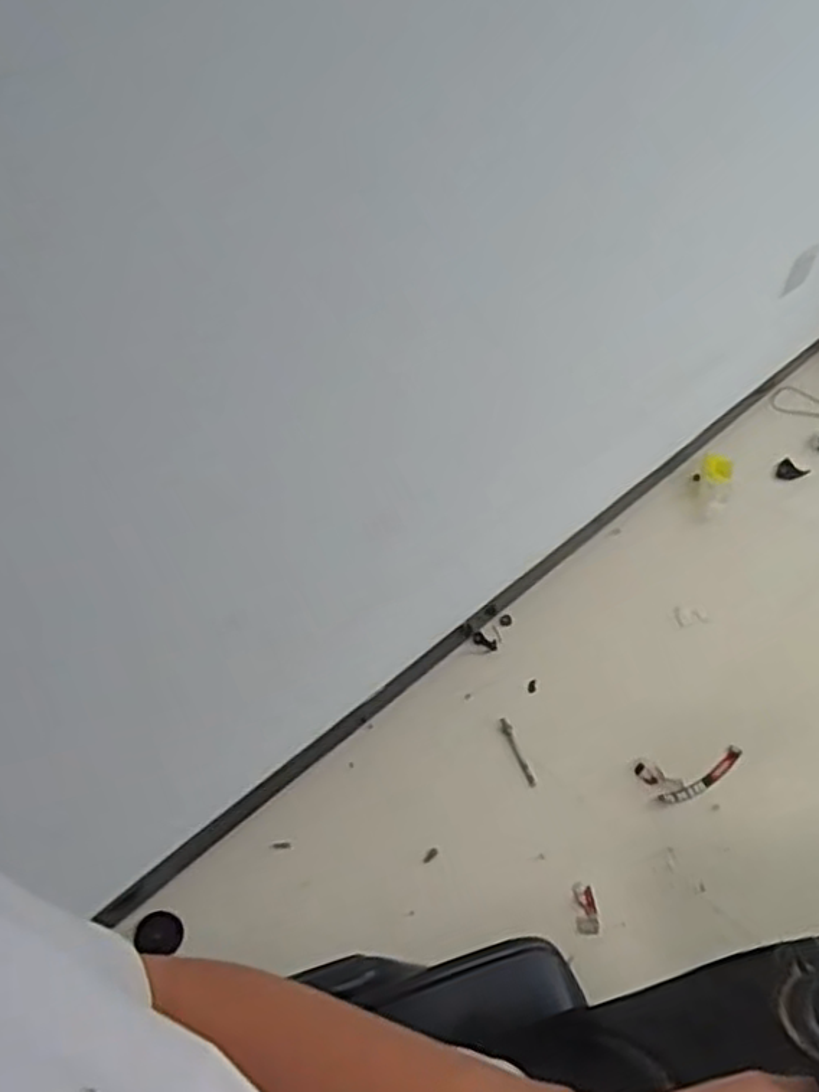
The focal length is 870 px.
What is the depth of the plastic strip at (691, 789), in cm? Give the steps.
Endpoints: (632, 770), (743, 752)
True span ≈ 16.1 cm
Span in the image = √((743 − 632)² + (770 − 752)²) = 112 px
Depth = focal length × true span / span in the image = 870 × 16.1 / 112 = 125.1 cm
